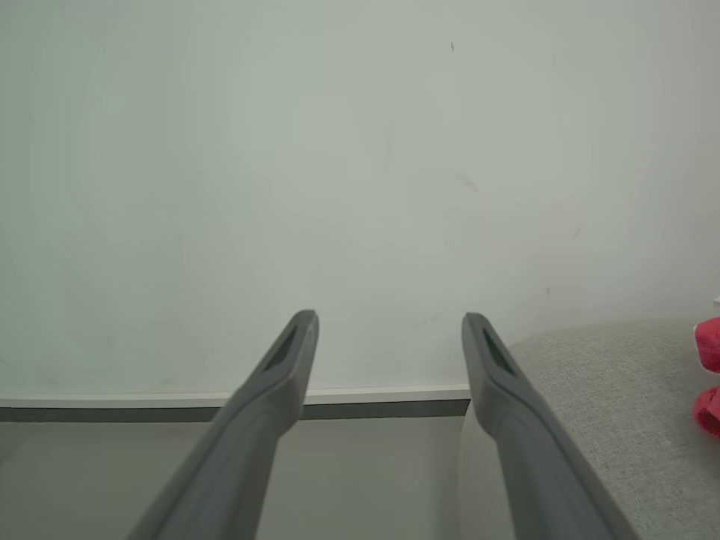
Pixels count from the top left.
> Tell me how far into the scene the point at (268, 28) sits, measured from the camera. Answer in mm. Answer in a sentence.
The camera sees the point at (268, 28) at a depth of 467 mm.
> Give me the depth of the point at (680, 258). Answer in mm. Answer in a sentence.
Along the camera's viewing axis, the point at (680, 258) is 507 mm out.
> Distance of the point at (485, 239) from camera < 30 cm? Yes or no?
no
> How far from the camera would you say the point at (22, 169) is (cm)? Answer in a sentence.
The z-distance from the camera to the point at (22, 169) is 57.6 cm.
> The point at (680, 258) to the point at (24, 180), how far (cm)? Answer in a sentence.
The direct distance between the point at (680, 258) and the point at (24, 180) works out to 99.6 cm.
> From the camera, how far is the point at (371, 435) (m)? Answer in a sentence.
The estimated depth of the point at (371, 435) from the camera is 0.658 m.
